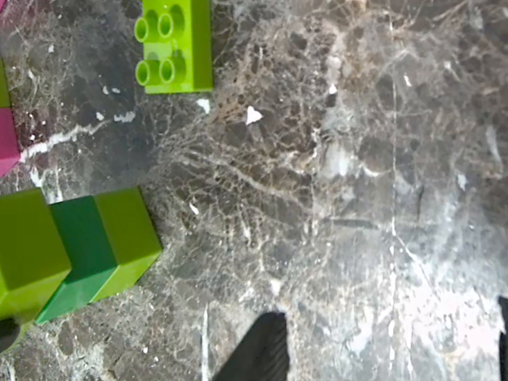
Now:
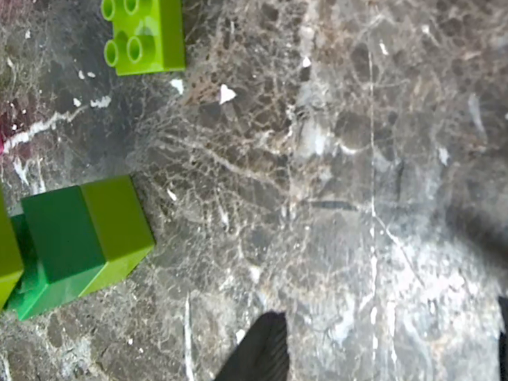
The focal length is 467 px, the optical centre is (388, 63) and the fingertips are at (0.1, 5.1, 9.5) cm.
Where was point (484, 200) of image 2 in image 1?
[498, 223]
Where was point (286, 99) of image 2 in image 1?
[312, 123]
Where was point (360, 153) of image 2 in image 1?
[382, 175]
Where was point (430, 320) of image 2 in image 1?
[445, 334]
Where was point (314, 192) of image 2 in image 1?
[336, 211]
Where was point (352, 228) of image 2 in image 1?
[373, 246]
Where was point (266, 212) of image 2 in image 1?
[288, 228]
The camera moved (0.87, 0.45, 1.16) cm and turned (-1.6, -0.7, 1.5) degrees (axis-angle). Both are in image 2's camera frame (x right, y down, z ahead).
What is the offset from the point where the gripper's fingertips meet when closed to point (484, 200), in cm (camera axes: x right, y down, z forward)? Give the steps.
Same point in image 1: (498, 223)
Lens distortion: small
Corrected for the turn = (498, 223) rotated by (1.6, 0.7, -1.5) degrees = (507, 206)
Parallax in x = 507 - 484 = 23 px
Pixels from centre = 507 - 388 = 119 px
Depth = (focal length * move right - pixels from centre * move ahead) / parallax = (467 * 0.87 - 119 * 1.16) / 23 = (406.29 - 138.04) / 23 = 268.25 / 23 = 11.7 cm
Right of the camera ≈ 2.4 cm
Down from the camera ≈ 3.2 cm
From the fingertips = (right, down, depth) - fingertips = (2.4, 3.2, 11.7) - (0.1, 5.1, 9.5) = (2.3, -1.9, 2.2) cm
Is that point where the fingertips would close? no
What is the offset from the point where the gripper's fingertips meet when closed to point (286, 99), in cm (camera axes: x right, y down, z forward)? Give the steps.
Same point in image 1: (312, 123)
Lens distortion: small
Corrected for the turn = (312, 123) rotated by (1.6, 0.7, -1.5) degrees = (319, 112)
Parallax in x = 319 - 286 = 33 px
Pixels from centre = 319 - 388 = -69 px
Depth = (focal length * move right - pixels from centre * move ahead) / parallax = (467 * 0.87 - (-69) * 1.16) / 33 = (406.29 - (-80.04)) / 33 = 486.33 / 33 = 14.7 cm
Right of the camera = (x - centre x) * depth / focal length = (286 - 388) * 14.7 / 467 = -3.2 cm
Down from the camera = (y - centre y) * depth / focal length = (99 - 63) * 14.7 / 467 = 1.1 cm
From the fingertips = (right, down, depth) - fingertips = (-3.2, 1.1, 14.7) - (0.1, 5.1, 9.5) = (-3.3, -4.0, 5.2) cm
Is that point where the fingertips would close? no
